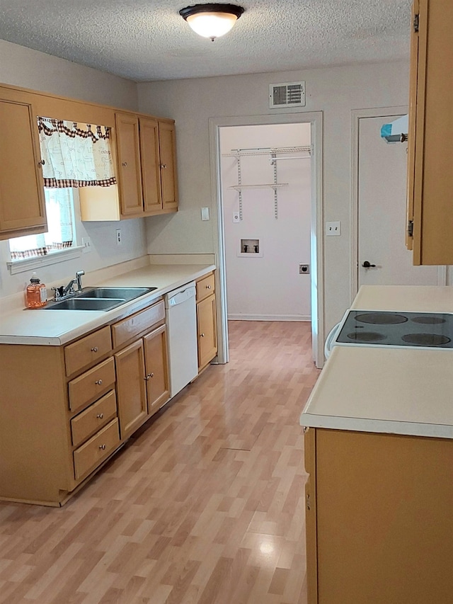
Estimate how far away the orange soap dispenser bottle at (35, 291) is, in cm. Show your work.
Opposite edges: (34, 273), (34, 309)
Physical size ≈ 21.1 cm
Size in pixels = 309 - 273 = 36 px
Focal length ≈ 610 px
Distance from the camera = focal length × physical size / size in pixels = 610 × 21.1 / 36 = 357.5 cm
